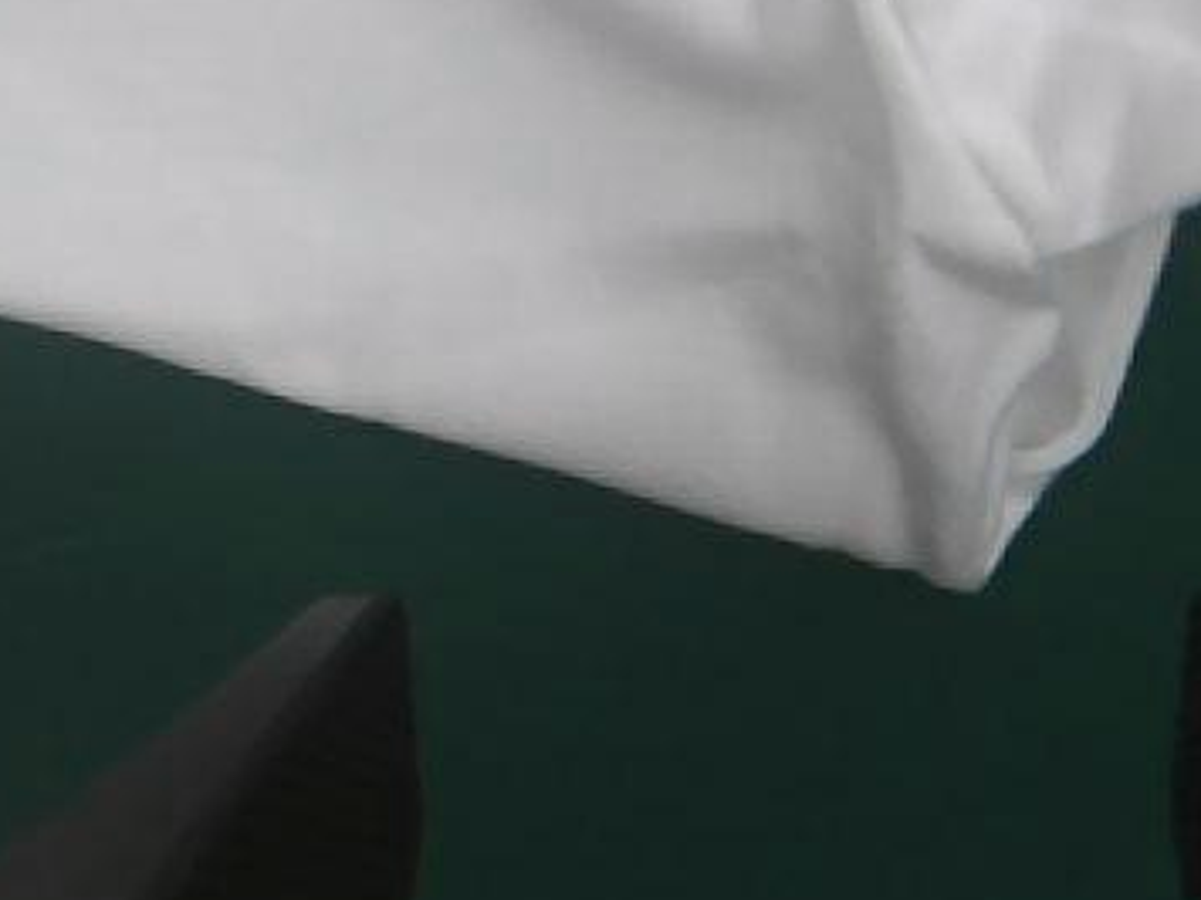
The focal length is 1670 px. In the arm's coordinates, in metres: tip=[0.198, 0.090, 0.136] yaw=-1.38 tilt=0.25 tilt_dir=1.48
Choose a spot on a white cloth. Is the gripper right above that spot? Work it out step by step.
White cloth: at (644, 18)
Where the gripper would land: (901, 443)
Error right in the picture: about -0.028 m
Error up in the picture: about 0.042 m
Picture right, in the arm's axes = (cos(yaw), sin(yaw)) = (cos(-1.38), sin(-1.38)) = (0.190, -0.982)
Picture up, in the arm's axes = (-sin(yaw), cos(yaw)) = (0.982, 0.190)
Move = error right * picture right + error up * picture up = -0.028 * (0.190, -0.982) + 0.042 * (0.982, 0.190) = (0.036, 0.035) m
New position = tip + move = (0.198, 0.090) + (0.036, 0.035) = (0.234, 0.125) m
Distance to move = sqrt(0.036^2 + 0.035^2) = 0.050 m
Lined up (within 0.02 m)? 0.050 >= 0.02, so no
